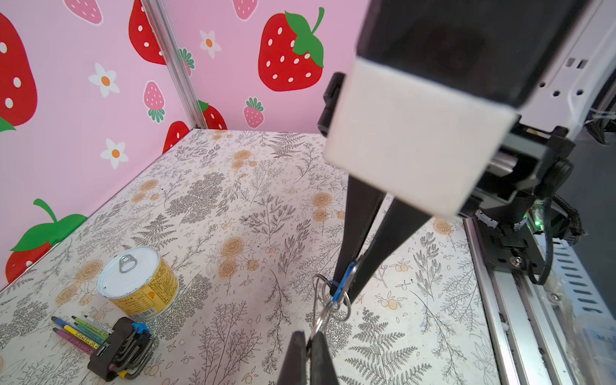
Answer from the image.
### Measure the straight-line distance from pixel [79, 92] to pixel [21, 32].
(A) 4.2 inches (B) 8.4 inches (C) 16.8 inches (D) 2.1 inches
A

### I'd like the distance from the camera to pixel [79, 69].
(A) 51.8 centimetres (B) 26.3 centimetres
A

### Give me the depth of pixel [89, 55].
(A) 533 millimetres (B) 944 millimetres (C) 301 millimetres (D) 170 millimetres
A

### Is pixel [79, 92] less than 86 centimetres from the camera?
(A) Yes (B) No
A

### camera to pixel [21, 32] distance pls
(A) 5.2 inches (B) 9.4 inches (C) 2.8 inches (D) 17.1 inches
D

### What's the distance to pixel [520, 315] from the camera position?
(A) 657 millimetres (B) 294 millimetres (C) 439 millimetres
B

